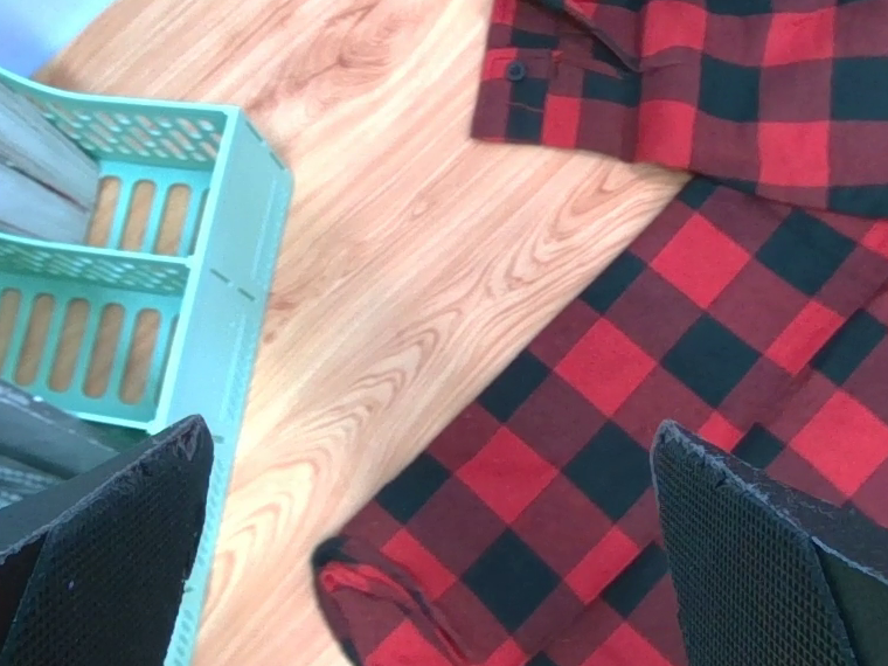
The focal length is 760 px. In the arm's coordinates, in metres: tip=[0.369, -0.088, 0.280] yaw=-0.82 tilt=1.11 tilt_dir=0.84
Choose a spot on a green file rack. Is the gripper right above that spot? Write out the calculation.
Green file rack: pixel (227, 252)
Where the gripper would land: (513, 496)
Gap right in the picture ~ -0.140 m
Gap up in the picture ~ 0.118 m
Picture right, in the arm's axes = (cos(yaw), sin(yaw)) = (cos(-0.82), sin(-0.82)) = (0.682, -0.731)
Picture up, in the arm's axes = (-sin(yaw), cos(yaw)) = (0.731, 0.682)
Move = gap right * picture right + gap up * picture up = -0.140 * (0.682, -0.731) + 0.118 * (0.731, 0.682) = (-0.009, 0.183) m
Goal = tip + move = (0.369, -0.088) + (-0.009, 0.183) = (0.360, 0.095) m
Length of the move = sqrt((-0.009)**2 + 0.183**2) = 0.183 m
Lined up (within 0.02 m)? 0.183 >= 0.02, so no
